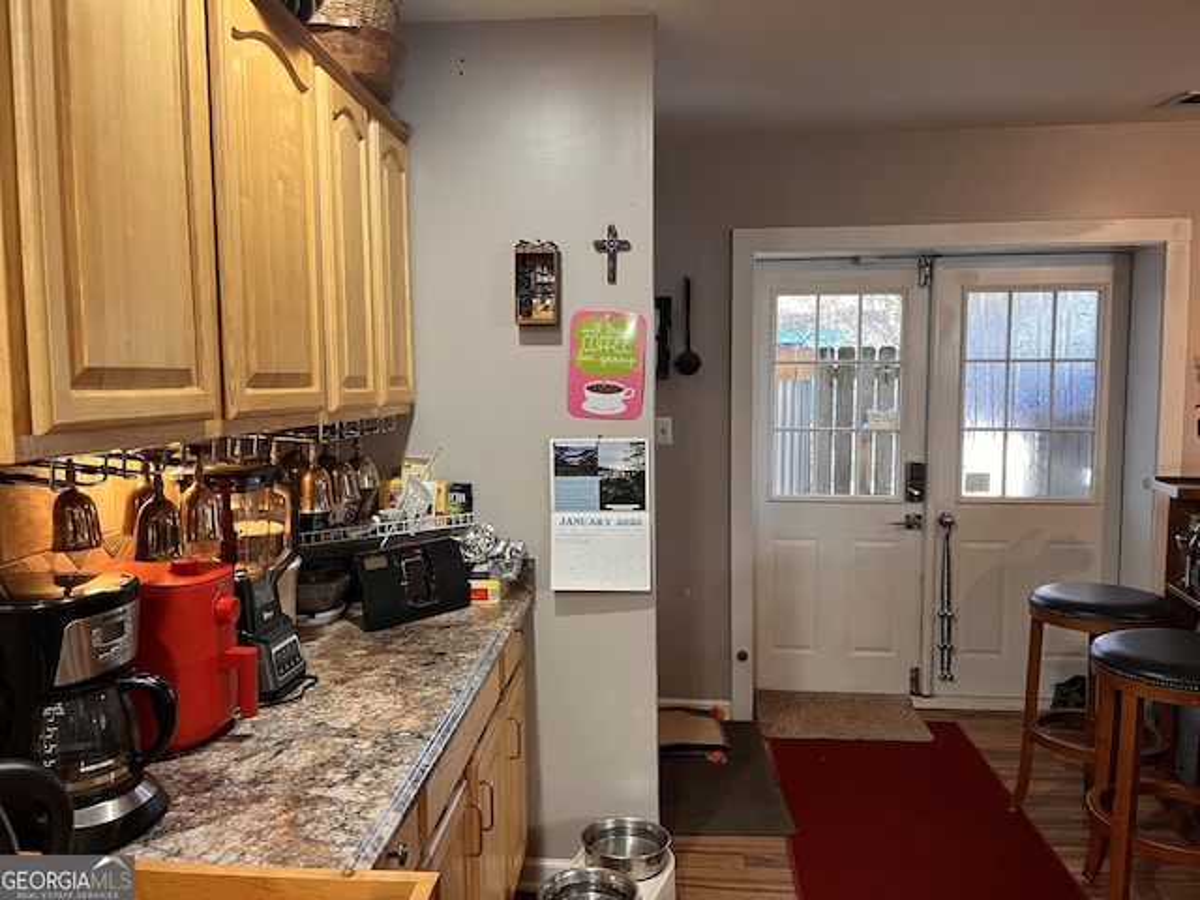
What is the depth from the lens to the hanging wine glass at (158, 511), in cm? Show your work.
Opposite edges: (158, 471), (158, 561)
True size across the line of sight ≈ 16.2 cm
Size in pixels = 561 − 471 = 90 px
Focal length ≈ 880 px
Distance = focal length × true size / size in pixels = 880 × 16.2 / 90 = 158.4 cm
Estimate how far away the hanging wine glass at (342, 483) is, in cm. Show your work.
Opposite edges: (333, 442), (348, 525)
True size across the line of sight ≈ 21.3 cm
Size in pixels = √((348 − 333)² + (525 − 442)²) = 84 px
Distance = focal length × true size / size in pixels = 880 × 21.3 / 84 = 223.1 cm
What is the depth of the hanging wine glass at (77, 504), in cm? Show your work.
Opposite edges: (68, 459), (67, 555)
True size across the line of sight ≈ 15.0 cm
Size in pixels = √((68 − 67)² + (555 − 459)²) = 96 px
Distance = focal length × true size / size in pixels = 880 × 15.0 / 96 = 137.5 cm
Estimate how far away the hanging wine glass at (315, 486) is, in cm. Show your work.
Opposite edges: (311, 441), (316, 529)
True size across the line of sight ≈ 21.4 cm
Size in pixels = √((316 − 311)² + (529 − 441)²) = 88 px
Distance = focal length × true size / size in pixels = 880 × 21.4 / 88 = 214.0 cm
